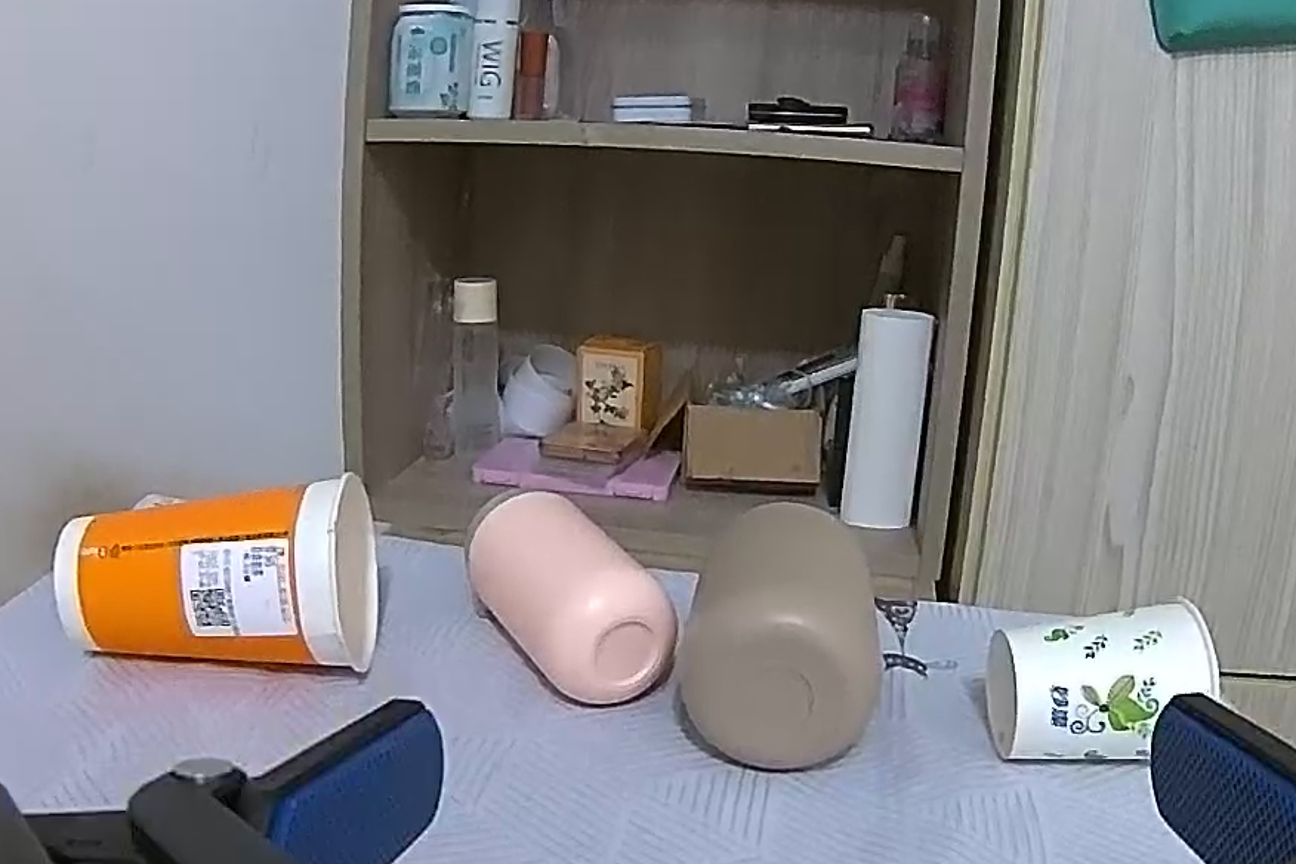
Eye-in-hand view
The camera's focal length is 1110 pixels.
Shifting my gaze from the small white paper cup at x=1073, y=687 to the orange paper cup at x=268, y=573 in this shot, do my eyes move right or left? left
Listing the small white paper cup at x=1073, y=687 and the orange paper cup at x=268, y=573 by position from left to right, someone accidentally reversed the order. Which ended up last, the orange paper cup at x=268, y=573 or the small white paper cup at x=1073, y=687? the orange paper cup
